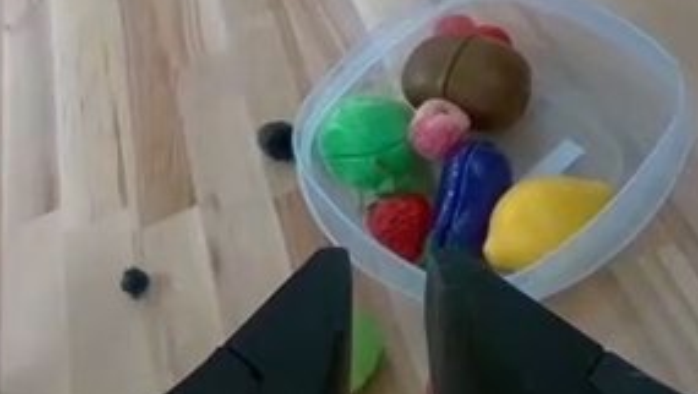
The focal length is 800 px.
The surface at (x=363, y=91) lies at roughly 0.469 m from the camera.
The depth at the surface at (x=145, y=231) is 0.466 m.
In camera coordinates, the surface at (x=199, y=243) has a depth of 0.449 m.
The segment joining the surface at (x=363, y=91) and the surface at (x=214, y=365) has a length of 0.406 m.
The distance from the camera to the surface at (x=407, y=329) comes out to 0.382 m.
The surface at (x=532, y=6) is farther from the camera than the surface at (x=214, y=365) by 0.393 m.
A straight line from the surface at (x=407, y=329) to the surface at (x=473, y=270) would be 0.288 m long.
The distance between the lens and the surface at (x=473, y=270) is 0.099 m.
